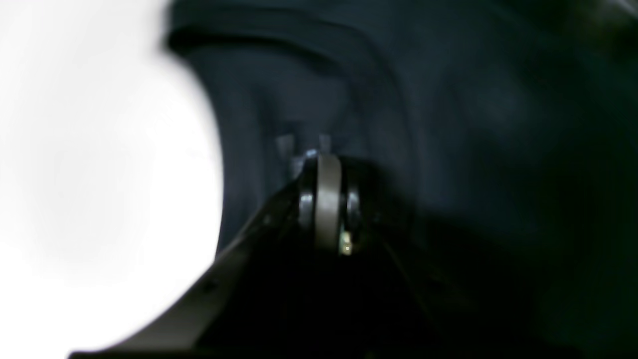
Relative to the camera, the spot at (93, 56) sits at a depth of 113 mm.
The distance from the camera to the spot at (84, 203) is 103 mm.
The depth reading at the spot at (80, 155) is 106 mm.
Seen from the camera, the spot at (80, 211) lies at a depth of 103 mm.
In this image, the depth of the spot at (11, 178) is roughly 102 mm.
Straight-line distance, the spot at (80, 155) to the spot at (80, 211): 22 mm.
